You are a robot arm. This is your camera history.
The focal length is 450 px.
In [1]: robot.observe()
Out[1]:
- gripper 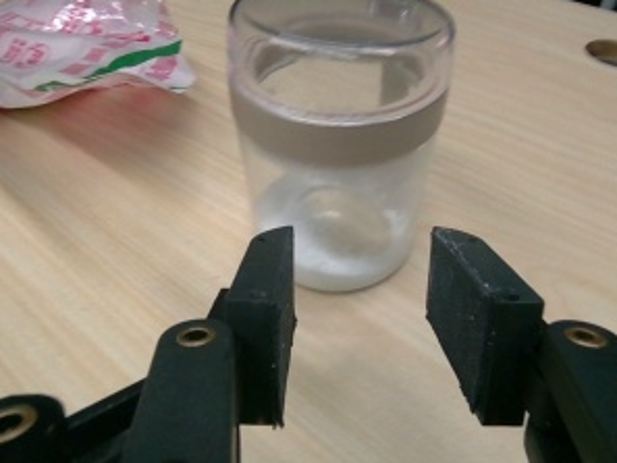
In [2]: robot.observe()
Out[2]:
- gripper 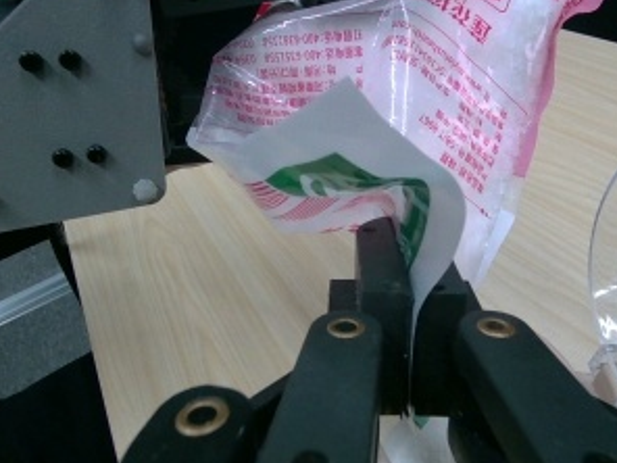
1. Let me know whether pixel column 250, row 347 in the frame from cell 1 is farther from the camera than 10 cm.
nope
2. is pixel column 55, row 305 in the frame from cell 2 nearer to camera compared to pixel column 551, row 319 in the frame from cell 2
nope
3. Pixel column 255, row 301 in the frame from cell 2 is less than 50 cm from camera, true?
yep
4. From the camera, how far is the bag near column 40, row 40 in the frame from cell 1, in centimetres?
25.9 cm
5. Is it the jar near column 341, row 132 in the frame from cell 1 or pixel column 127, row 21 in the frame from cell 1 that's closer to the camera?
the jar near column 341, row 132 in the frame from cell 1
